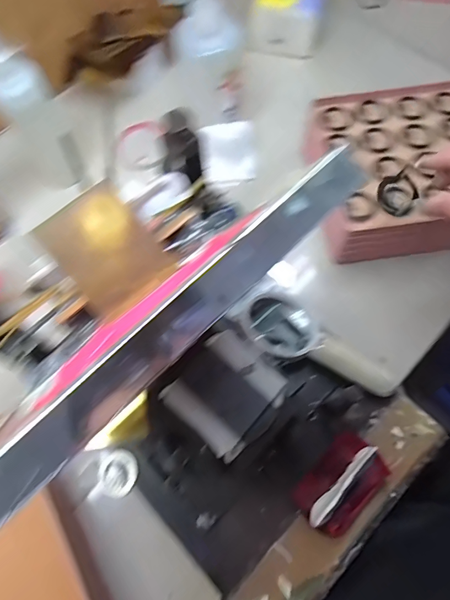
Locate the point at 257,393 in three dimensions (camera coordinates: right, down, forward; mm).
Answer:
(27, 78, 333)

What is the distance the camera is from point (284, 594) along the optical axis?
0.343 m

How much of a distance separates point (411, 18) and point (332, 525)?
0.710 metres

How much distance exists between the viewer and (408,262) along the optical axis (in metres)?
0.459

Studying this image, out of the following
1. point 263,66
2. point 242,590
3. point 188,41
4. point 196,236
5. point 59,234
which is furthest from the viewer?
point 263,66

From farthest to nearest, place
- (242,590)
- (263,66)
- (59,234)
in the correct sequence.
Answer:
(263,66) → (242,590) → (59,234)

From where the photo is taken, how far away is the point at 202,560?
0.354m

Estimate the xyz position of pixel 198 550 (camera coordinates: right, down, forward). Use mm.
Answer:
(-23, 224, 356)

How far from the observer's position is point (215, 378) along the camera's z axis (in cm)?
33.9

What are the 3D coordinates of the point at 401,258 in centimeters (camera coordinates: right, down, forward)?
(20.4, -4.8, 46.1)

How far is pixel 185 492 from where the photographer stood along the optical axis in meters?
0.370

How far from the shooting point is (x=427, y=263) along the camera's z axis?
0.454 m

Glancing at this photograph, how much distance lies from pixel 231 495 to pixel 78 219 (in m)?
0.274

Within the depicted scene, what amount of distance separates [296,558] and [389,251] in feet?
1.096

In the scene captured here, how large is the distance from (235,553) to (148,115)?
54.1 centimetres

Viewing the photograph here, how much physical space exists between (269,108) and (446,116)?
0.891ft

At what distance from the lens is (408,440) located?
0.384 metres

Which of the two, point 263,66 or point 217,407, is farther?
point 263,66

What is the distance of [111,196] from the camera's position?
0.954 feet

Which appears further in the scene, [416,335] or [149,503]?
[416,335]

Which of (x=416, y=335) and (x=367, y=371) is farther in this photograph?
(x=416, y=335)

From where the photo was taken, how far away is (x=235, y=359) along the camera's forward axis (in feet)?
1.128

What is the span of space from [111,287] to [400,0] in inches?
26.92
